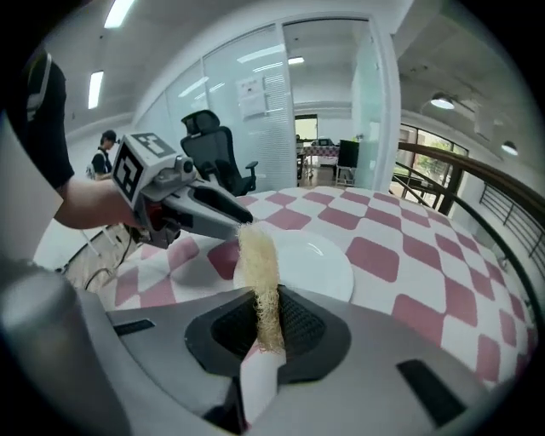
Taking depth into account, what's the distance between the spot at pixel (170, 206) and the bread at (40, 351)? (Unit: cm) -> I'd need a view that shows the bread, and this one doesn't.
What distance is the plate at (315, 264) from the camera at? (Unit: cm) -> About 16.8 centimeters.
